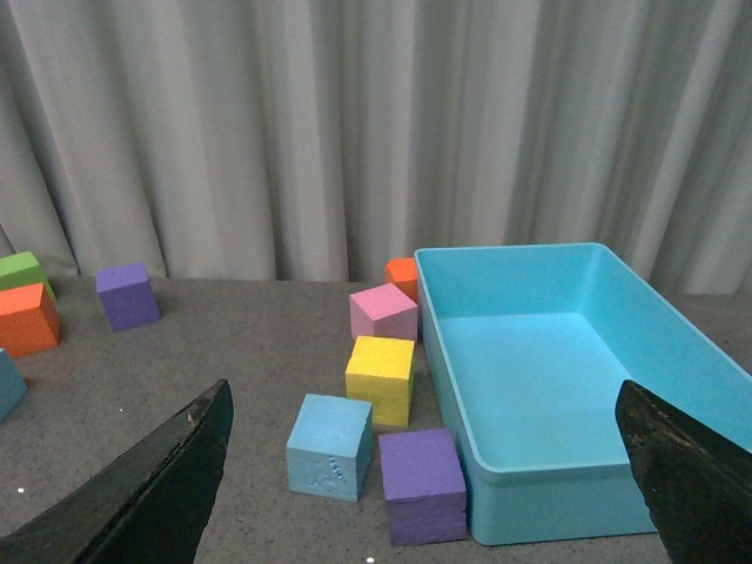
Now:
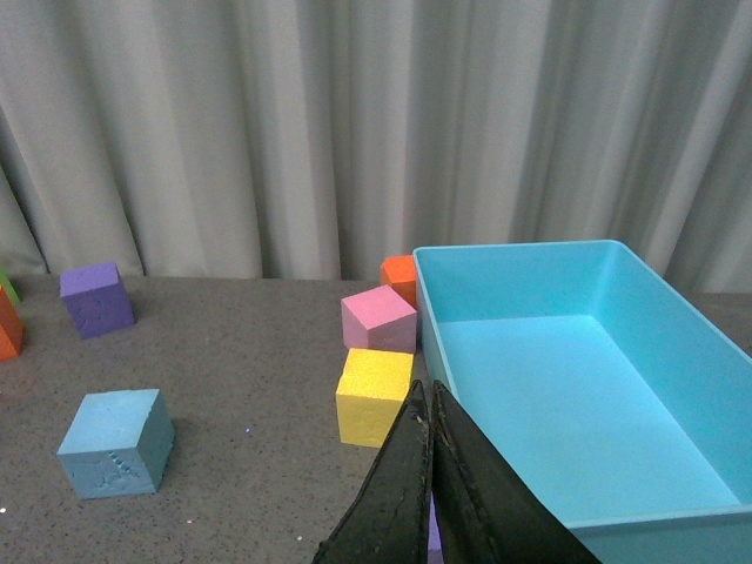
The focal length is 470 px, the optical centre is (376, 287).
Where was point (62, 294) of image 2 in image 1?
[98, 290]
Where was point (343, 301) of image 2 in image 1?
[351, 296]
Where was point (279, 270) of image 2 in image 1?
[291, 273]
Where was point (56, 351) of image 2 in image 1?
[91, 342]
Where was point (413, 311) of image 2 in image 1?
[414, 306]
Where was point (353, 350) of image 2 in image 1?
[360, 338]
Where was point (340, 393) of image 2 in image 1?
[349, 372]
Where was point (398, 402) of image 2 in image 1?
[401, 380]
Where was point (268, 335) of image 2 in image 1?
[282, 329]
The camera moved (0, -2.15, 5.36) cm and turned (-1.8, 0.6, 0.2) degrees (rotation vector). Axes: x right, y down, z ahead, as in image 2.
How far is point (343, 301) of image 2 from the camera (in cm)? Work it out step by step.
In image 1: (351, 296)
Lens distortion: small
With the camera's turn undone = (351, 296) rotated by (1.8, -0.6, -0.2) degrees = (346, 281)
Shift in y = 281 - 301 = -20 px
Pixels from centre = 281 - 287 = -6 px
Depth = (focal length × move down - pixels from centre × move ahead) / shift = (470 × (-2.15) - (-6) × 5.36) / (-20) = (-1010.5 - (-32.16)) / (-20) = -978.34 / (-20) = 48.9 cm
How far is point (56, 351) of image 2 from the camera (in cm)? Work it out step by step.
In image 1: (91, 342)
Lens distortion: small
With the camera's turn undone = (91, 342) rotated by (1.8, -0.6, -0.2) degrees = (85, 328)
Shift in x = 85 - 56 = 29 px
Pixels from centre = 85 - 376 = -291 px
Depth = (focal length × move right - pixels from centre × move ahead) / shift = (470 × 0 - (-291) × 5.36) / 29 = (0 - (-1559.76)) / 29 = 1559.76 / 29 = 53.8 cm
